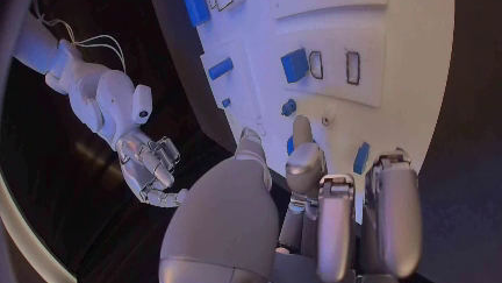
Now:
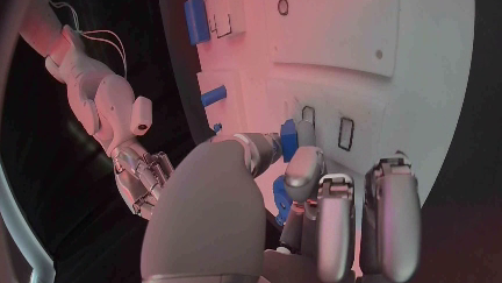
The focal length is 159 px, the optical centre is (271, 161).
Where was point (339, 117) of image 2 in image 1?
[345, 52]
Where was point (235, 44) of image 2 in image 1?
[236, 14]
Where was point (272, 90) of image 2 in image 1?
[277, 46]
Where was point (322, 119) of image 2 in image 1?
[329, 59]
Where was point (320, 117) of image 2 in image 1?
[326, 58]
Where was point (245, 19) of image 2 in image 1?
out of view
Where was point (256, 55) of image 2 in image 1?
[258, 18]
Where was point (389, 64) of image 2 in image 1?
out of view
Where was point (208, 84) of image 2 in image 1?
[212, 61]
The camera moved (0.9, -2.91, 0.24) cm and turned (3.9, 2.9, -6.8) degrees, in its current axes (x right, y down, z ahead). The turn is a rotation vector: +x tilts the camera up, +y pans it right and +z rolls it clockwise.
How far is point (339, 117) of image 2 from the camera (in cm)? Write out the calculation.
Match in image 1: (345, 52)
Lens distortion: too large to triangulate
Estimated depth ≈ 11.8 cm
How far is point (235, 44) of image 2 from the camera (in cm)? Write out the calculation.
Match in image 1: (236, 14)
Lens distortion: too large to triangulate
Estimated depth ≈ 18.0 cm
